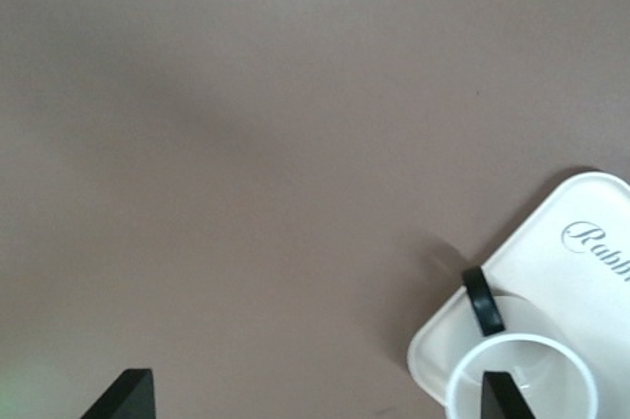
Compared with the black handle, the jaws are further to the left in the image.
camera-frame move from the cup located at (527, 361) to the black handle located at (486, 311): 5.0 cm to the left, 5.5 cm up and 7.1 cm back
